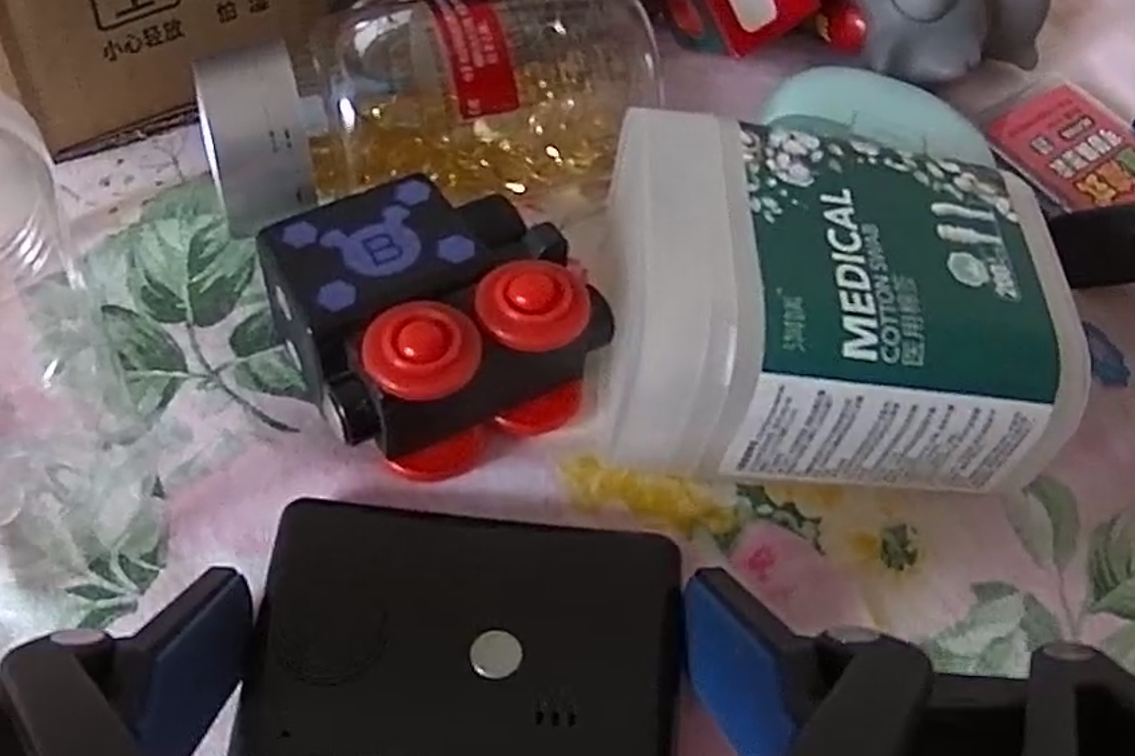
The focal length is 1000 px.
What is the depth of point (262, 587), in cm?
16.5
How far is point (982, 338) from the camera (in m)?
0.146
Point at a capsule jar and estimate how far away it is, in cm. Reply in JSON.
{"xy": [468, 84], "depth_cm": 18.6}
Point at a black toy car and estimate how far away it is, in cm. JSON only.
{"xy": [441, 311], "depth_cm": 16.4}
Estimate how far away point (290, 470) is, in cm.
17.9
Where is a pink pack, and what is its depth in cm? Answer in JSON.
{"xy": [1080, 151], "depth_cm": 22.2}
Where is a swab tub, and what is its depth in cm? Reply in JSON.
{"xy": [853, 325], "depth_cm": 14.6}
